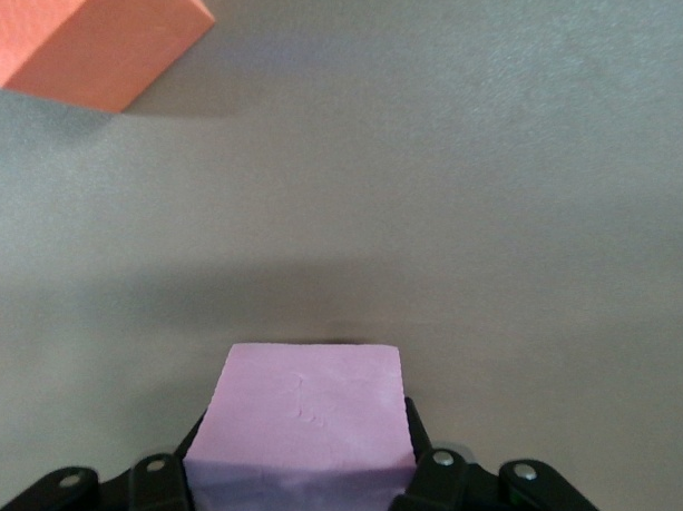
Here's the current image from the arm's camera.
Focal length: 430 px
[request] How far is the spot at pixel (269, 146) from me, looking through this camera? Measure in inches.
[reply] Somewhere near 7.2 in.
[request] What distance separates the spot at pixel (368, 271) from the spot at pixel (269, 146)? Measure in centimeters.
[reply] ~6.8 cm
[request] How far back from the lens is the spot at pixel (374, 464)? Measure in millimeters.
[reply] Roughly 114 mm.
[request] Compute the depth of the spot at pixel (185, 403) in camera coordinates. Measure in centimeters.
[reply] Around 21.1 cm.
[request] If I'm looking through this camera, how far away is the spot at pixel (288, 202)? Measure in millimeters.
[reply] Estimated at 187 mm.
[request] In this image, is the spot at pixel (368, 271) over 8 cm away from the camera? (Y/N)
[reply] Y
